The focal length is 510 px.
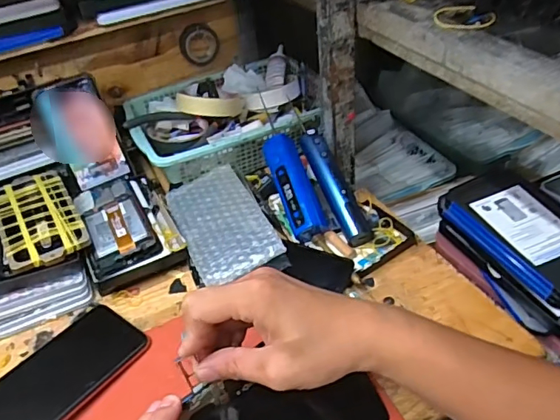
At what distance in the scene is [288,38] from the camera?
754mm

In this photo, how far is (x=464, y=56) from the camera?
15.59 inches

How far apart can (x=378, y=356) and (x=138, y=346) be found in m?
0.247

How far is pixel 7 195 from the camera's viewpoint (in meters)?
0.577

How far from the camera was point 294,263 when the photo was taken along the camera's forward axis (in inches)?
20.58

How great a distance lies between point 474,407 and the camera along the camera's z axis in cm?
31.6

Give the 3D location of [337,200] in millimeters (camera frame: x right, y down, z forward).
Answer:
(64, -11, 558)

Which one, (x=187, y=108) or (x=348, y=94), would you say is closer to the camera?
(x=348, y=94)

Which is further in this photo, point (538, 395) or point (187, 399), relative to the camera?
point (187, 399)

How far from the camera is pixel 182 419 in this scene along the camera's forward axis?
35.2 centimetres

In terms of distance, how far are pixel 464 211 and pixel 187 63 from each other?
0.429 m

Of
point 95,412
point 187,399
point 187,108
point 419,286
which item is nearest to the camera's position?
point 187,399

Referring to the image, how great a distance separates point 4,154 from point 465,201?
0.538 meters

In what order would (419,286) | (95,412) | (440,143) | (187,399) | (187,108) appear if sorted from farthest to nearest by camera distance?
1. (440,143)
2. (187,108)
3. (419,286)
4. (95,412)
5. (187,399)

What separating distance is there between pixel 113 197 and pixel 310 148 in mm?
242

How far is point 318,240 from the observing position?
557 millimetres

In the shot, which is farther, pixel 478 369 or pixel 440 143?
pixel 440 143

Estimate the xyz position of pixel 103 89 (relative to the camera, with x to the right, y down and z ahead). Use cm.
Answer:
(-23.7, -16.2, 67.9)

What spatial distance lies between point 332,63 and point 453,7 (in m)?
0.130

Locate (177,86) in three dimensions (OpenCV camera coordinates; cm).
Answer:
(-14.8, -17.8, 73.0)

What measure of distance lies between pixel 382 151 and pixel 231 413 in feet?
2.203

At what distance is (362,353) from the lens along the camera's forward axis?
12.71 inches

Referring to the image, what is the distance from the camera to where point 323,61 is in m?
0.531
